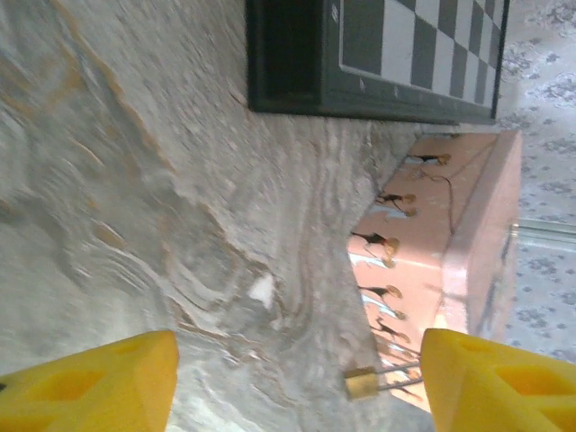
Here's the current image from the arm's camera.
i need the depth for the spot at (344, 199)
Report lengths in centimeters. Around 25.3 cm.
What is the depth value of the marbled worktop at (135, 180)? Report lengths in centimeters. I'd say 13.3 cm.
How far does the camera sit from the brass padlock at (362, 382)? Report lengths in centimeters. It's about 28.3 cm away.
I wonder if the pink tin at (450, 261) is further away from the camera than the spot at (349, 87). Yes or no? Yes.
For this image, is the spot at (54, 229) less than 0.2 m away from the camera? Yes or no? Yes.
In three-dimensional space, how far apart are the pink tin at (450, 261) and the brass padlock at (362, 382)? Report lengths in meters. That's roughly 0.132 m.
